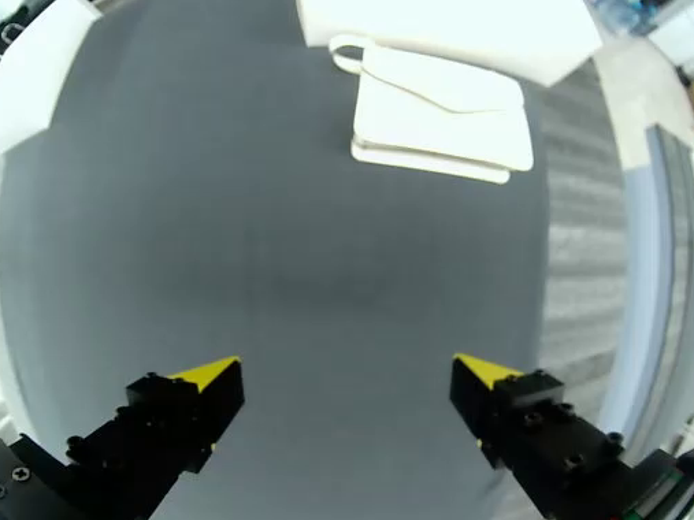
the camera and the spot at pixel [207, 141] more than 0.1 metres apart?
Yes
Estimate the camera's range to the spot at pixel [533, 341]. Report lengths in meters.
It's 0.324 metres away.
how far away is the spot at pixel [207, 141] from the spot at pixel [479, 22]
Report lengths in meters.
0.374 metres
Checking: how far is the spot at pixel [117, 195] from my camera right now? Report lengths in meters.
I'd estimate 0.316 metres.
